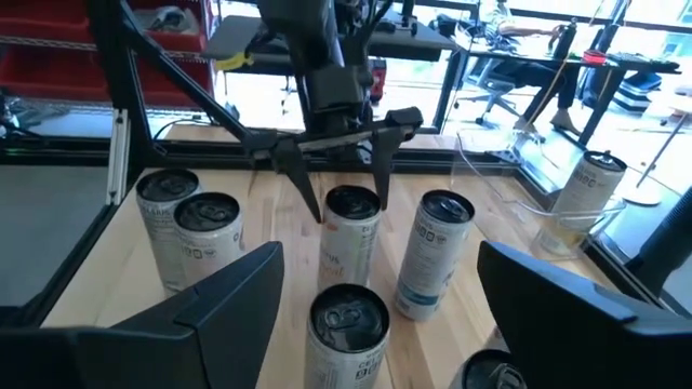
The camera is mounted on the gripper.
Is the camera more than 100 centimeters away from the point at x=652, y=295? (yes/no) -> no
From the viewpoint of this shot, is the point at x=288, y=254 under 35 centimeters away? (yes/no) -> no
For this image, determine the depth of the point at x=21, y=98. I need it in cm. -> 222.8
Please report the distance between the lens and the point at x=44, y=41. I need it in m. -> 2.607
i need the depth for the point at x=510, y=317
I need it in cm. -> 8.8
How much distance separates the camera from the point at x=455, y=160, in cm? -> 72.8
